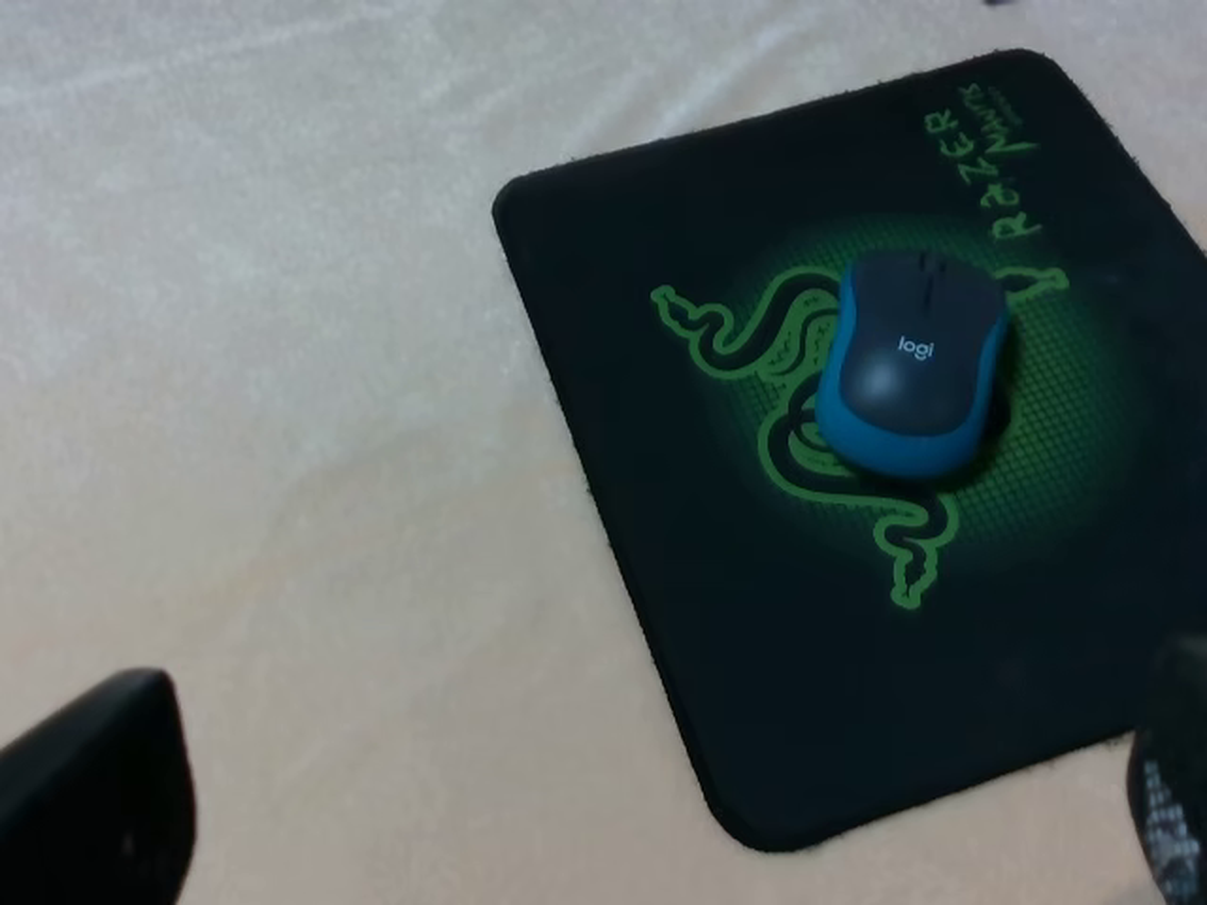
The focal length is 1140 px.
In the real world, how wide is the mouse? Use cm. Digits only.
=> 5.2
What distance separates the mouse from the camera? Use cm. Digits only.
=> 36.8
